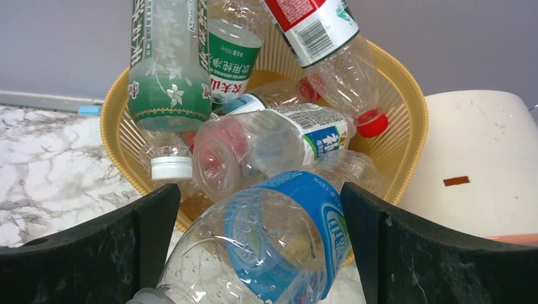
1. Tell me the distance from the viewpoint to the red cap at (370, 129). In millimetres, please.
The camera is 275 mm from the red cap at (370, 129).
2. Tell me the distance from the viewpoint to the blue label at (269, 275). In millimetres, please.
The camera is 100 mm from the blue label at (269, 275).
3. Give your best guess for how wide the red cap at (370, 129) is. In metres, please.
Somewhere near 0.033 m.
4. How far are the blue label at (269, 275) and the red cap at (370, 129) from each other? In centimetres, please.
~21.3 cm
